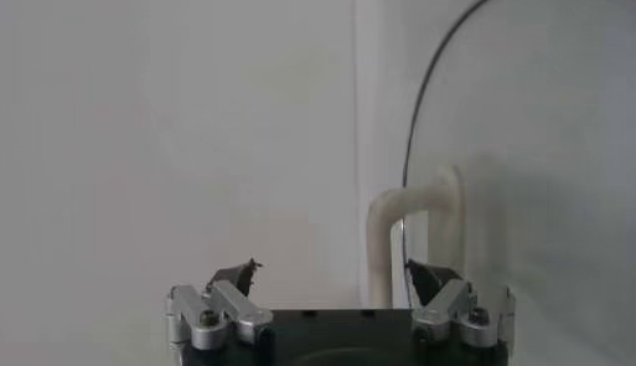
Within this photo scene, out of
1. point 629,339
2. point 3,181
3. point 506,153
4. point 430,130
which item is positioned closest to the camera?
point 629,339

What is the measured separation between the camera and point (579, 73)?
17.6 centimetres

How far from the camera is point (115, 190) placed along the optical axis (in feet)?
1.65

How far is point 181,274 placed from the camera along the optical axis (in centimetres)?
52.9

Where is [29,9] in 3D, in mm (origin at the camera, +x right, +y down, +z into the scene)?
(-341, -205, 469)

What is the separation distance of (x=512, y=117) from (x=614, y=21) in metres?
0.07

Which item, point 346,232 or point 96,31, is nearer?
point 96,31

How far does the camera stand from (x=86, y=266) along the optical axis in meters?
0.50

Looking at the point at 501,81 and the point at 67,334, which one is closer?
the point at 501,81

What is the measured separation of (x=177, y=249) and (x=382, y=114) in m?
0.31

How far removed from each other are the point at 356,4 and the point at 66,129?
398 mm

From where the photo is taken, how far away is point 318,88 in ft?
1.78

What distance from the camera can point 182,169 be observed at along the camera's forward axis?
51.7 cm

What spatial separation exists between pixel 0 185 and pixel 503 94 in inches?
21.54

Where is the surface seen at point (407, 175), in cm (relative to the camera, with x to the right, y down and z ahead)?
(8.4, -0.7, 39.1)

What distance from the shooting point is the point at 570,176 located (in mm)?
184

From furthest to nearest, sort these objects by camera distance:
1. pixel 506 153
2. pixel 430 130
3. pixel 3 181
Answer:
pixel 3 181, pixel 430 130, pixel 506 153

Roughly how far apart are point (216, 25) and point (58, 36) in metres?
0.19

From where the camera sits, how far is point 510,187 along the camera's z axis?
0.23 metres

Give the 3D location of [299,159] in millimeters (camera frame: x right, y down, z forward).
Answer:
(-25, -32, 547)

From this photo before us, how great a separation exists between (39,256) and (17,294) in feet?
0.18

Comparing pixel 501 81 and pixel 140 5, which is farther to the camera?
pixel 140 5

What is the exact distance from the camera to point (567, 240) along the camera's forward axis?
0.19 meters
